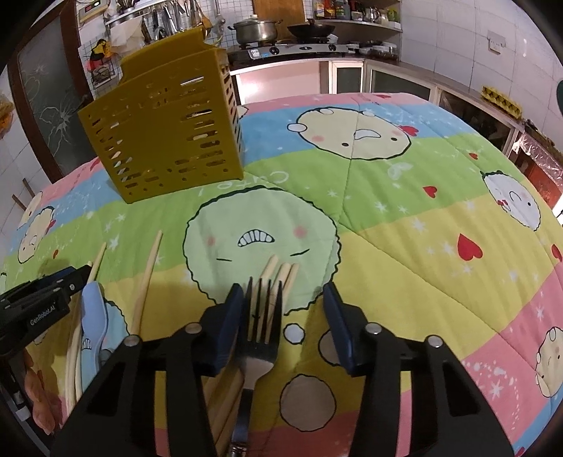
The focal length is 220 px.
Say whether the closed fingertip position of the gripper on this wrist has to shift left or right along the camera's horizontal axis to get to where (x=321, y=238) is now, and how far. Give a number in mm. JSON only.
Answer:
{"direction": "right", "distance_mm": 26}

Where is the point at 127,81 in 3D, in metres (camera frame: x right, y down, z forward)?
(-0.131, -0.127, 0.114)

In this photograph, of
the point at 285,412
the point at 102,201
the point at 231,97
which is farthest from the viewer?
the point at 102,201

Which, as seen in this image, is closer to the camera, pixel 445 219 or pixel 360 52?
pixel 445 219

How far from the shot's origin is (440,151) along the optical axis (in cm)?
20.3

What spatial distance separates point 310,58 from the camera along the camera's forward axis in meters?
0.920

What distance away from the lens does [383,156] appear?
0.203 meters

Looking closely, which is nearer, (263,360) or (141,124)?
(263,360)

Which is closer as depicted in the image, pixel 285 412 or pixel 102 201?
pixel 285 412

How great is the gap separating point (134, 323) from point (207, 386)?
0.071 metres

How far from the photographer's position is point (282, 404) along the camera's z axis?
0.286ft

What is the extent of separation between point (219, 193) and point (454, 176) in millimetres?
243

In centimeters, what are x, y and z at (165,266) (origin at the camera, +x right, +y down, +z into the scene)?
(-8.9, 2.7, 14.7)

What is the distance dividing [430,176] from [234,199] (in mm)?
193

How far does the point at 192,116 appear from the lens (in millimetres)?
157

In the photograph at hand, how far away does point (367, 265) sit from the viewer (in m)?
0.134

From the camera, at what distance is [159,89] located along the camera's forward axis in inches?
5.09

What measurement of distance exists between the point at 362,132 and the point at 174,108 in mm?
214

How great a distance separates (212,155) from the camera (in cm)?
19.0

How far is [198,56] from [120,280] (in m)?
0.192

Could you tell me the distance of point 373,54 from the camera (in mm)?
1175

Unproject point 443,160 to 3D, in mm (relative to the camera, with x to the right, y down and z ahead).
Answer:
(187, -82, 191)

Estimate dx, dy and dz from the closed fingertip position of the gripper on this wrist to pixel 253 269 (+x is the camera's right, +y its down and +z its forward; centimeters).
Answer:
(-2.0, -1.1, 1.1)

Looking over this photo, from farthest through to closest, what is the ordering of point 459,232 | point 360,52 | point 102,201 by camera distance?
point 360,52
point 102,201
point 459,232

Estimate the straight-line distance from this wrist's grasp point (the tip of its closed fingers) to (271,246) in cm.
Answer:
3.5

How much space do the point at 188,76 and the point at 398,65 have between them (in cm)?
145.5

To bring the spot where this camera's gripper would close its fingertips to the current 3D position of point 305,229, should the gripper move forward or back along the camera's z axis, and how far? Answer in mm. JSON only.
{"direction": "forward", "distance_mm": 29}
